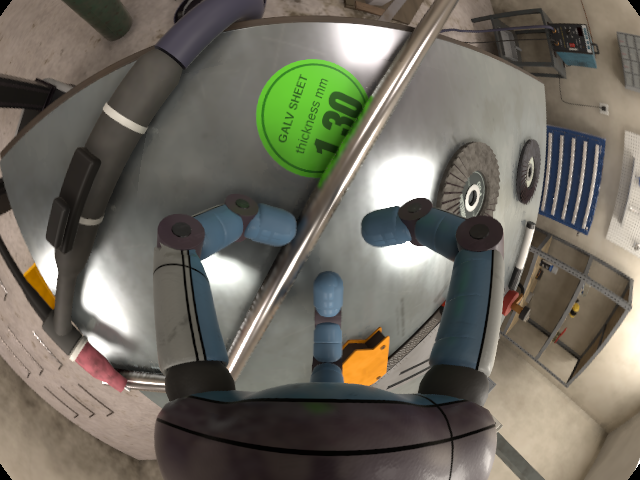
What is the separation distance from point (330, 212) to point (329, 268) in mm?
47

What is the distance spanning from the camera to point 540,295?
1687mm

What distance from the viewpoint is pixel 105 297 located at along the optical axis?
0.100 metres

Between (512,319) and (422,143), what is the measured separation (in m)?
2.590

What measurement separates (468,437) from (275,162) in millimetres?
128

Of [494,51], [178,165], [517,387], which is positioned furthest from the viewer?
[517,387]

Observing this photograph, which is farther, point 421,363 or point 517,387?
point 517,387

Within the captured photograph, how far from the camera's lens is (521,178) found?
21.4 centimetres

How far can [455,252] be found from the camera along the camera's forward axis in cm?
7.4

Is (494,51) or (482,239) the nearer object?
(482,239)

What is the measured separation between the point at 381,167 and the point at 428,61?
0.304ft

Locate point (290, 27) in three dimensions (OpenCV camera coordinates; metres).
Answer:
(-0.015, -0.112, 0.087)

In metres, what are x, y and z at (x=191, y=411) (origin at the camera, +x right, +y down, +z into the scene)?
(-0.025, 0.033, 0.032)

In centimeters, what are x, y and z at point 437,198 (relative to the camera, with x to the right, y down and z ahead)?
(9.3, -3.3, 16.8)

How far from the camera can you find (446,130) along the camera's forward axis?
150 mm

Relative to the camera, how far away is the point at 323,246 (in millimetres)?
147

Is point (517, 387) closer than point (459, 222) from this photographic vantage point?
No

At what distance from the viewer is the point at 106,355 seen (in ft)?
0.363

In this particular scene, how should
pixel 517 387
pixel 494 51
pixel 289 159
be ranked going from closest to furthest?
pixel 289 159 → pixel 494 51 → pixel 517 387

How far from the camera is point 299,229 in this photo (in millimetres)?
122

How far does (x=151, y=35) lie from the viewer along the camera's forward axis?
510 millimetres

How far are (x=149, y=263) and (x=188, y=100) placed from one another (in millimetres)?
89

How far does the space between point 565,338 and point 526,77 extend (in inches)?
115.29
